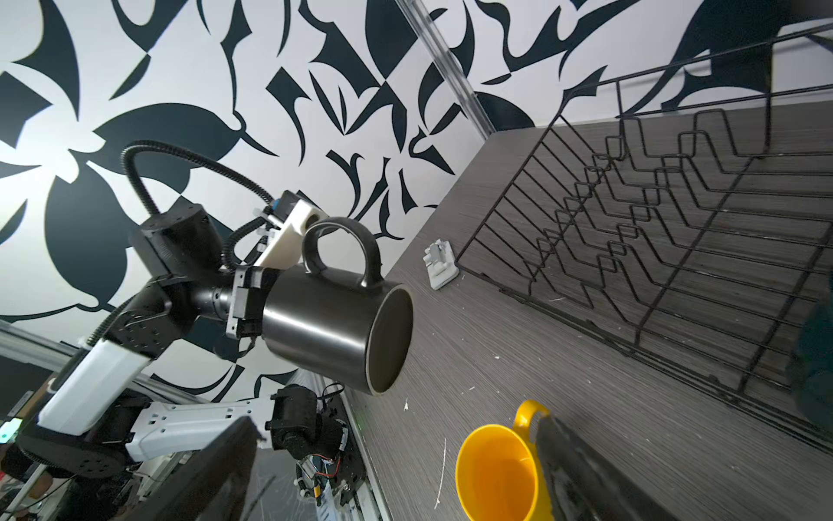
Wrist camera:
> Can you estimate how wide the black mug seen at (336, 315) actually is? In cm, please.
11.4 centimeters.
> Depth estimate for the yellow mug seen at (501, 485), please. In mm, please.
323 millimeters.
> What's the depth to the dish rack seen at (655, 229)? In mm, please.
379 millimeters.
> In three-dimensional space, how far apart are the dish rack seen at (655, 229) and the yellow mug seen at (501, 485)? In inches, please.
14.0 inches.
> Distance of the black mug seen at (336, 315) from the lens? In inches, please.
7.9 inches.
